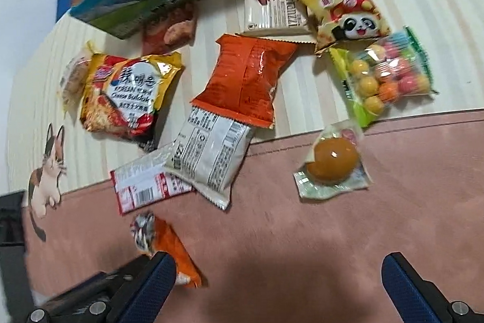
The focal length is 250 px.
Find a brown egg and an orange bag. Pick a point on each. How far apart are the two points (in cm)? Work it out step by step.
Brown egg: at (335, 161), depth ≈ 19.8 cm
Orange bag: at (240, 90), depth ≈ 21.0 cm
Gap in the image plane ≈ 10.3 cm
Depth gap = 21.0 − 19.8 = 1.2 cm
Total distance = √(gap in the image plane² + depth gap²) = √(10.3² + 1.2²) = 10.4 cm
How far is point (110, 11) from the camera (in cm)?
20.0
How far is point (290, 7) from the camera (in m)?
0.203
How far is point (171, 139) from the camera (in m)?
0.252
